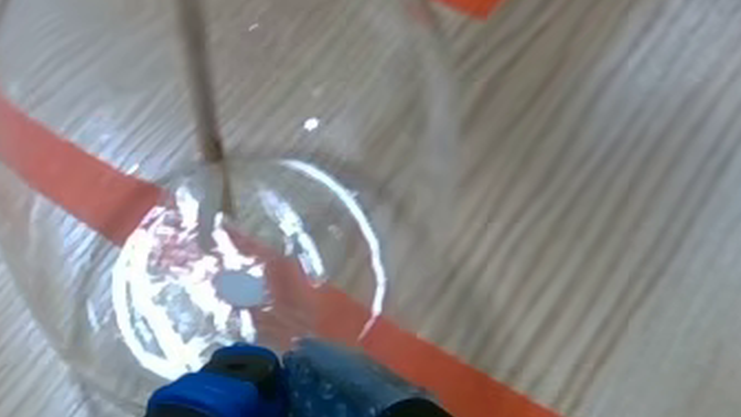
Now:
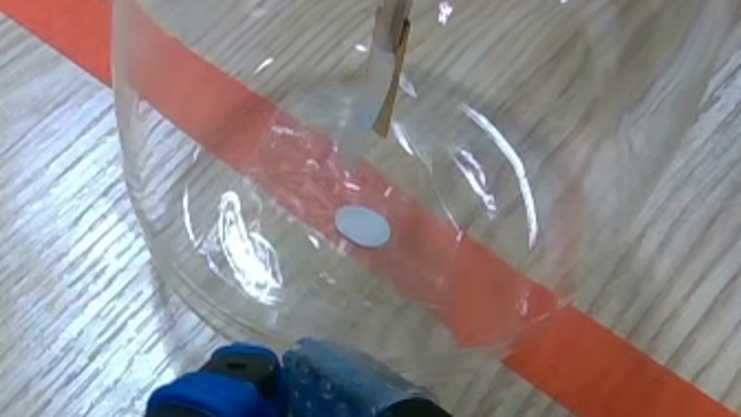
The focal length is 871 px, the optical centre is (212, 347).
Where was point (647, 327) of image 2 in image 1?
[487, 347]
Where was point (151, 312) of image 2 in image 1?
[68, 386]
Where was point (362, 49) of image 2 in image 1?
[236, 129]
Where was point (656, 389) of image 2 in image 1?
[496, 402]
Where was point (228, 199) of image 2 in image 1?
[125, 282]
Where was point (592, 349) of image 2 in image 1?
[440, 375]
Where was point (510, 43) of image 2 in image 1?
[365, 106]
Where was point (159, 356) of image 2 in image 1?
out of view
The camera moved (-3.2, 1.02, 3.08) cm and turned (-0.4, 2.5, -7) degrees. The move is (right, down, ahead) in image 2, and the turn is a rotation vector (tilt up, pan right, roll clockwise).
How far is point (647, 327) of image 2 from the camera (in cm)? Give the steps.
In image 1: (487, 347)
Lens distortion: small
Without the rotation = (487, 347) rotated by (0.4, -2.5, 7) degrees = (444, 372)
Shift in x = 444 - 647 = -203 px
Pixels from centre = 444 - 212 = 232 px
Depth = (focal length · move right - pixels from centre · move ahead) / shift = (871 · (-3.2) - 232 · 3.08) / (-203) = (-2787.2 - 714.56) / (-203) = -3501.76 / (-203) = 17.3 cm
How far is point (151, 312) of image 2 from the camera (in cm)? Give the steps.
In image 1: (68, 386)
Lens distortion: small
Without the rotation = (68, 386) rotated by (0.4, -2.5, 7) degrees = (25, 360)
Shift in x = 25 - 151 = -126 px
Pixels from centre = 25 - 212 = -187 px
Depth = (focal length · move right - pixels from centre · move ahead) / shift = (871 · (-3.2) - (-187) · 3.08) / (-126) = (-2787.2 - (-575.96)) / (-126) = -2211.24 / (-126) = 17.5 cm
